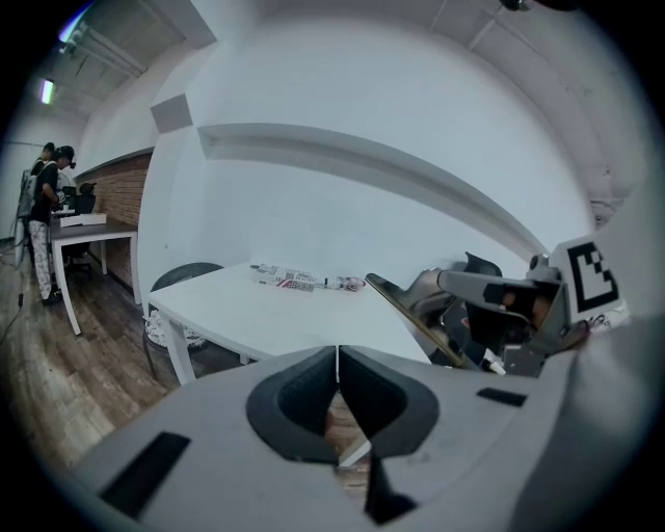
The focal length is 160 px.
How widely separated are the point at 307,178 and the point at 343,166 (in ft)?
0.672

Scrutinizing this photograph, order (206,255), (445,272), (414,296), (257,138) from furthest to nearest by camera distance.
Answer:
(206,255)
(257,138)
(414,296)
(445,272)

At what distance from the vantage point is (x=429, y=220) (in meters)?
0.798

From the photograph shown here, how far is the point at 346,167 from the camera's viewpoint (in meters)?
0.759

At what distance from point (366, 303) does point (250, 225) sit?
2.476ft

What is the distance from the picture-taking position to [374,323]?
1.719ft

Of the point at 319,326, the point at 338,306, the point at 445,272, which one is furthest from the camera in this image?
the point at 338,306

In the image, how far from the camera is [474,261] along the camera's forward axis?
28.45 inches

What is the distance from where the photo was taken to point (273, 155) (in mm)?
750

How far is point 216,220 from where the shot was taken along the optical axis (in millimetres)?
821

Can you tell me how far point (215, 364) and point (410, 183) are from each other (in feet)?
5.601

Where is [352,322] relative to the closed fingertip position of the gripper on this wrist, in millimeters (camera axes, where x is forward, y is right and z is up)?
(389, 53, -136)

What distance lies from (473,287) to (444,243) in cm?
87.6

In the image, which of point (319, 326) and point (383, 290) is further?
point (319, 326)

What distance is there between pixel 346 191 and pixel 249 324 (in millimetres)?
746

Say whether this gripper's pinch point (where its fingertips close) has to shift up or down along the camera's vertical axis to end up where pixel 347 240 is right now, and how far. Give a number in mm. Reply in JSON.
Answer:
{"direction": "up", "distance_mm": 188}

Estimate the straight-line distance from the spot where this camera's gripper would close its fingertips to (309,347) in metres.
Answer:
0.270

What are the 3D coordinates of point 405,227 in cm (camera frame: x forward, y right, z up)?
(81.0, 39.5, 21.3)

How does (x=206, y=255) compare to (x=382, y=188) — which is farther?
(x=206, y=255)

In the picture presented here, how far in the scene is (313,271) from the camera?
86.8 cm

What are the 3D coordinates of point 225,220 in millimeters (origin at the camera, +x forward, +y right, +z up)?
(821, -655, 271)

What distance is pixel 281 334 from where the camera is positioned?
0.353 m

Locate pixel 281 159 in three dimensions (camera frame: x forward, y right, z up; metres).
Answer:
(0.755, -0.297, 0.594)

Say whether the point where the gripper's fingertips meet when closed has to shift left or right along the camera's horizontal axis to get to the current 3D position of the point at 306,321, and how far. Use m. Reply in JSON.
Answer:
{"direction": "left", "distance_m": 0.091}

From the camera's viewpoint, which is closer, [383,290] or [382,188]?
[383,290]

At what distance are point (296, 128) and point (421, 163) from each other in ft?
2.066

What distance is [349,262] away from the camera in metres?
0.855
